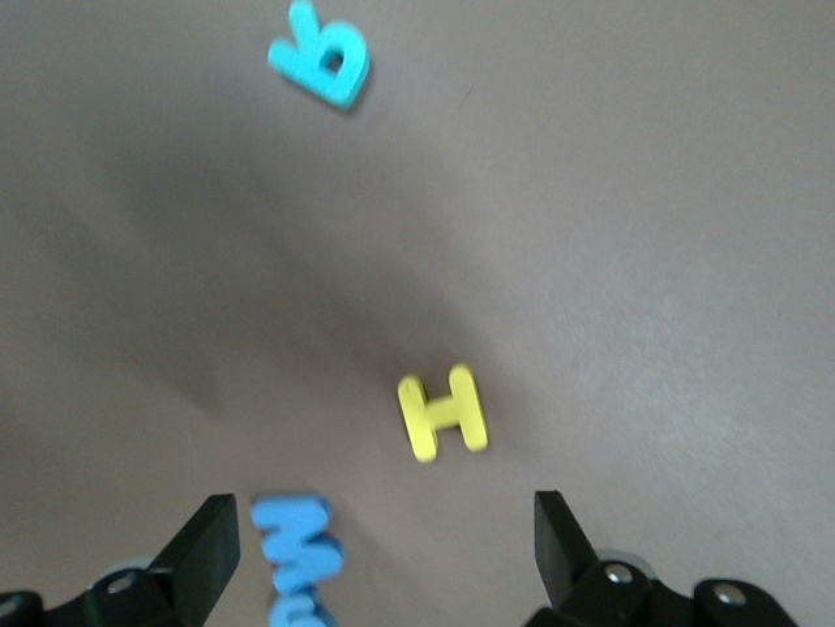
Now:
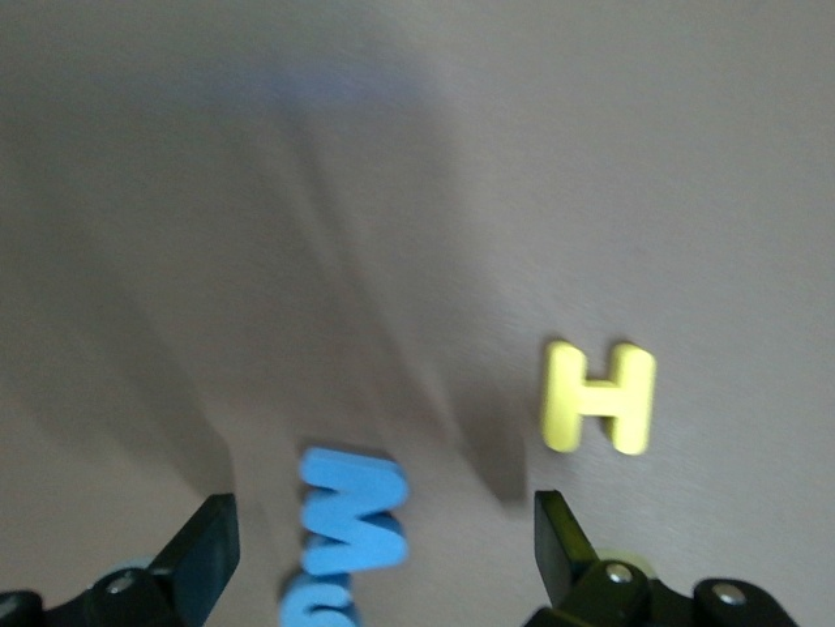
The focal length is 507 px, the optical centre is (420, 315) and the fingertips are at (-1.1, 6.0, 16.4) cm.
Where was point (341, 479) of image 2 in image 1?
[283, 517]
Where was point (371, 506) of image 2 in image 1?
[307, 533]
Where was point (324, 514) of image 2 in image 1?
[277, 545]
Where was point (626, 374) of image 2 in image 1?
[454, 385]
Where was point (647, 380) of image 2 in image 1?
[471, 385]
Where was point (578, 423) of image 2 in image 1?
[434, 435]
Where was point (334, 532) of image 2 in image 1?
[286, 558]
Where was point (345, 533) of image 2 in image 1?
[294, 558]
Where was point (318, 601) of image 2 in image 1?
[293, 610]
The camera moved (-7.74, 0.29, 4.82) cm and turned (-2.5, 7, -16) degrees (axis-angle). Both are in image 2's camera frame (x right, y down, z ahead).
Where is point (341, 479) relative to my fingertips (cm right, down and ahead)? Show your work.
In image 1: (283, 517)
Lens distortion: small
Corrected for the turn = (283, 517) rotated by (2.5, -7, 16) degrees = (167, 446)
Parallax in x = 167 - 341 = -174 px
Pixels from centre = 167 - 420 = -253 px
Depth = (focal length * move right - pixels from centre * move ahead) / parallax = (507 * (-7.74) - (-253) * 4.82) / (-174) = (-3924.18 - (-1219.46)) / (-174) = -2704.72 / (-174) = 15.5 cm
Right of the camera = (x - centre x) * depth / focal length = (341 - 420) * 15.5 / 507 = -2.4 cm
Down from the camera = (y - centre y) * depth / focal length = (479 - 315) * 15.5 / 507 = 5.0 cm
Offset = (right, down, depth) - fingertips = (-2.4, 5.0, 15.5) - (-1.1, 6.0, 16.4) = (-1.3, -1.0, -0.9) cm
If I closed now, would that point be between the fingertips? maybe
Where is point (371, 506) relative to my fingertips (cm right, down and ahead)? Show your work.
In image 1: (307, 533)
Lens distortion: small
Corrected for the turn = (307, 533) rotated by (2.5, -7, 16) degrees = (188, 467)
Parallax in x = 188 - 371 = -183 px
Pixels from centre = 188 - 420 = -232 px
Depth = (focal length * move right - pixels from centre * move ahead) / parallax = (507 * (-7.74) - (-232) * 4.82) / (-183) = (-3924.18 - (-1118.24)) / (-183) = -2805.94 / (-183) = 15.3 cm
Right of the camera = (x - centre x) * depth / focal length = (371 - 420) * 15.3 / 507 = -1.5 cm
Down from the camera = (y - centre y) * depth / focal length = (506 - 315) * 15.3 / 507 = 5.8 cm
Offset = (right, down, depth) - fingertips = (-1.5, 5.8, 15.3) - (-1.1, 6.0, 16.4) = (-0.4, -0.2, -1.1) cm
If I closed now, would that point be between the fingertips? yes
